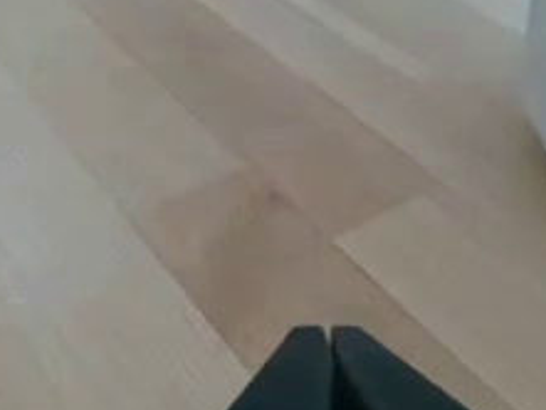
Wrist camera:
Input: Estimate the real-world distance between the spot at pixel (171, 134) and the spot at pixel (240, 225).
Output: 47 mm.
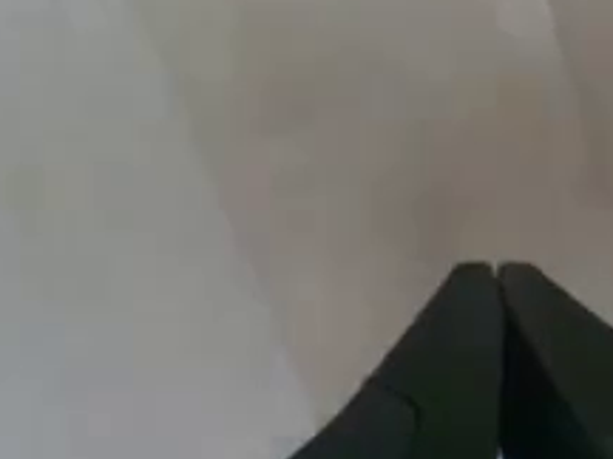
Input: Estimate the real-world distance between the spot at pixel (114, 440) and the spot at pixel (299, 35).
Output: 58 mm.
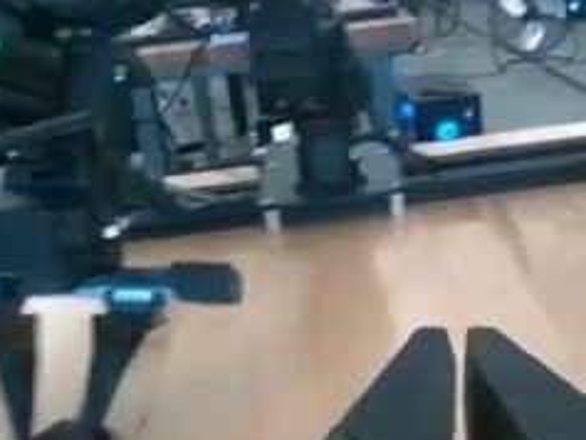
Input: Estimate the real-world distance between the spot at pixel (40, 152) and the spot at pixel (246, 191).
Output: 234 mm.
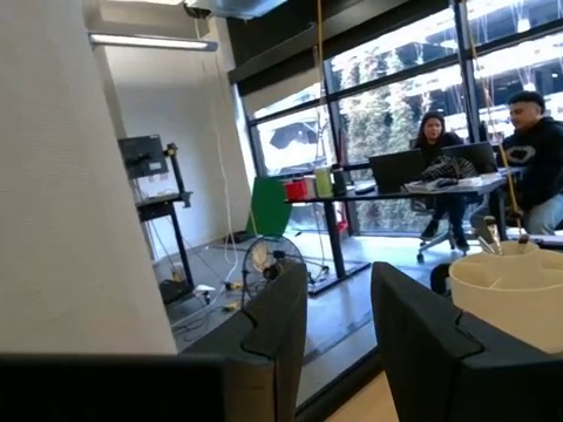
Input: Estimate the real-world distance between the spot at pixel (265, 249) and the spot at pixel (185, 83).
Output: 2614 mm.
